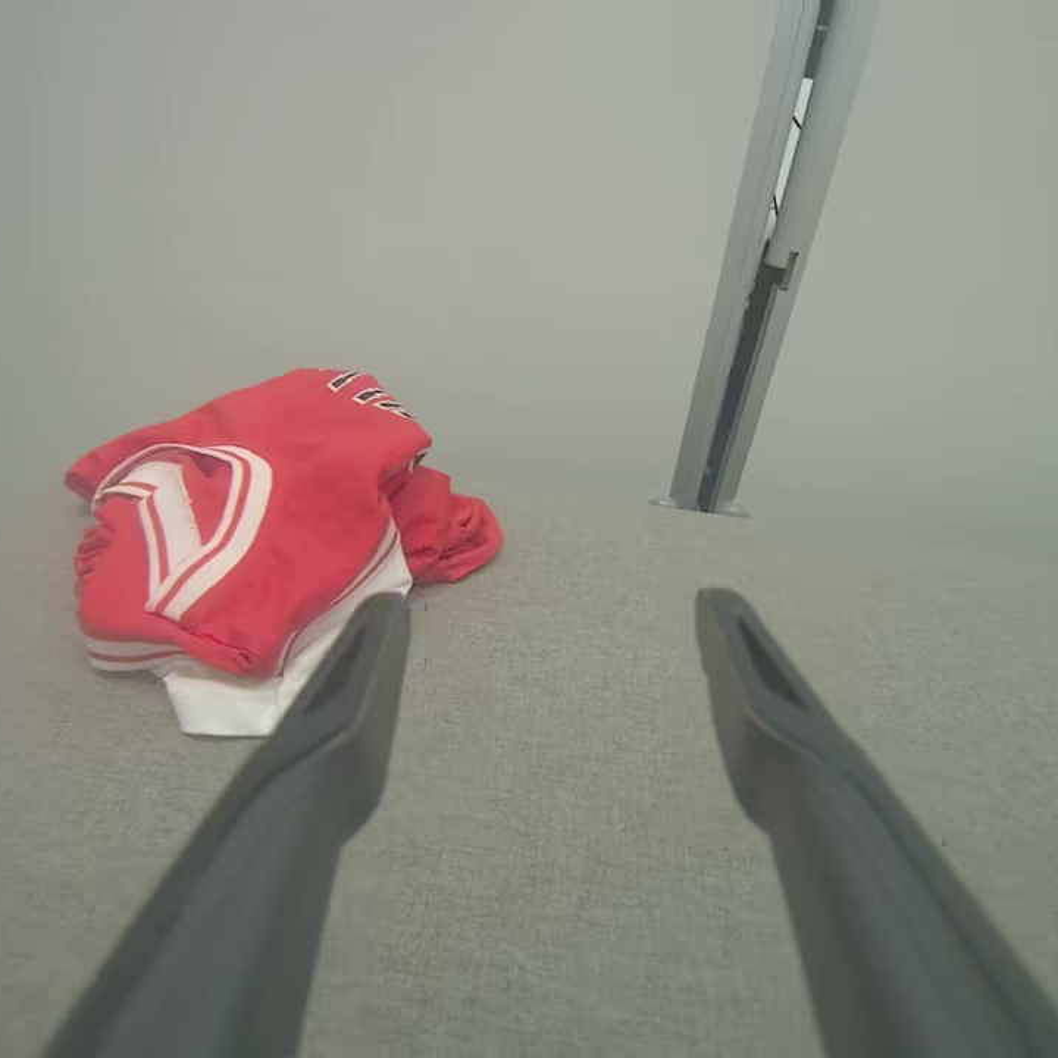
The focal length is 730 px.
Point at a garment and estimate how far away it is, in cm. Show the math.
Location: (243, 545)
Endpoints: (90, 659), (411, 414)
Apparent size = sqrt((411 - 90)**2 + (659 - 414)**2) = 404 px
True size ~ 16.7 cm
Depth = focal length * true size / apparent size = 730 * 16.7 / 404 = 30.2 cm
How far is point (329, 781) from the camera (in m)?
0.075
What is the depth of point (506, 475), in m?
0.791
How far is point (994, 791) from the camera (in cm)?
27.9
